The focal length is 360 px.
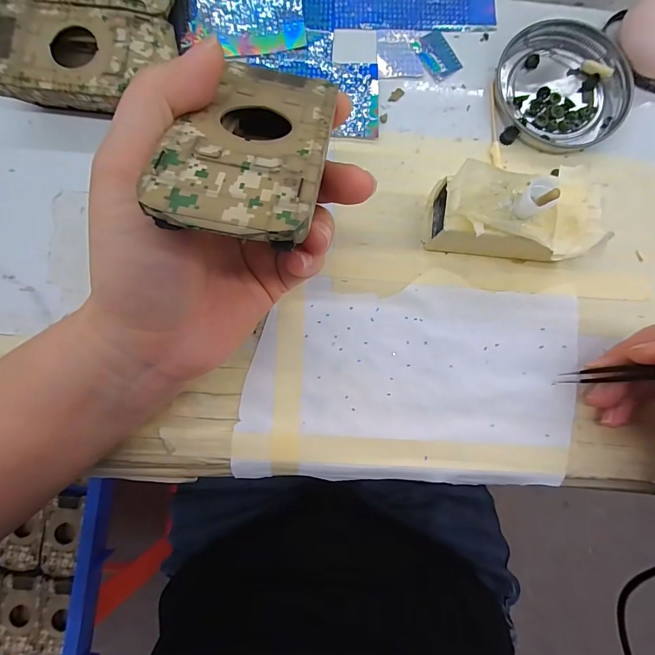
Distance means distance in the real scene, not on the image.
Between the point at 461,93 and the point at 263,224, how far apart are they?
0.634 feet

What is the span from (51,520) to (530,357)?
0.564 metres

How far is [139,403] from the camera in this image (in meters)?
0.150

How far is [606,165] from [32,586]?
0.703 m

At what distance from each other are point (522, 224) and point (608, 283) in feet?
0.256

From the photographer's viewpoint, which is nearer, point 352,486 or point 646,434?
point 646,434

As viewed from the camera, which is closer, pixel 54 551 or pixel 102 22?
pixel 102 22

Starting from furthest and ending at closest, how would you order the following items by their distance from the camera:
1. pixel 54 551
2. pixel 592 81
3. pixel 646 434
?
pixel 54 551, pixel 592 81, pixel 646 434

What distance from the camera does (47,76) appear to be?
0.642 ft

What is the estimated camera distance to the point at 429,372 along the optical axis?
20.6cm

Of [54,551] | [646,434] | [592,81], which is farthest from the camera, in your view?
[54,551]

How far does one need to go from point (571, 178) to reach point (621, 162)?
0.215 feet

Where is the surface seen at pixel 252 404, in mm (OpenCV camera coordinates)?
(-42, 43, 201)

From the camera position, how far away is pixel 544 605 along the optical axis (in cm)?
89.4

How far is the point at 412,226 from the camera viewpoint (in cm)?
21.5

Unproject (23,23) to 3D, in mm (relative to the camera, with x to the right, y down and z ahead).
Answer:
(-163, -163, 197)

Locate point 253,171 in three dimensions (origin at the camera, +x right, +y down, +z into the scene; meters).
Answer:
(-0.023, -0.048, 0.112)

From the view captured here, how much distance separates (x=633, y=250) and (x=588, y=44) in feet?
0.426

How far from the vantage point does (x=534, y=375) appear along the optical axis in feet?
0.678

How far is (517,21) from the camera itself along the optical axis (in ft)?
0.747

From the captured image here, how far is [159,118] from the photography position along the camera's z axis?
0.384 feet

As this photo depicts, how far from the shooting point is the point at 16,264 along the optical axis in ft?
0.694
